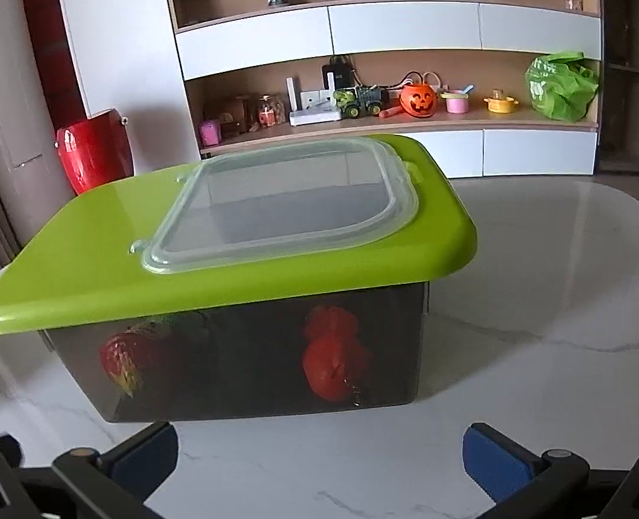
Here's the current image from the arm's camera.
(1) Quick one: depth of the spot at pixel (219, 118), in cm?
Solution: approx. 187.9 cm
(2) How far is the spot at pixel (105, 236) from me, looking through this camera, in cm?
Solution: approx. 34.5 cm
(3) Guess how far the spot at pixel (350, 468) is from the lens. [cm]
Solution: approx. 30.8 cm
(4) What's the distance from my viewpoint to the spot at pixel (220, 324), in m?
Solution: approx. 0.299 m
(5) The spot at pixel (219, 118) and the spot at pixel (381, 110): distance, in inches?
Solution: approx. 28.3 in
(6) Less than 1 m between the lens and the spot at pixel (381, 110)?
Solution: no
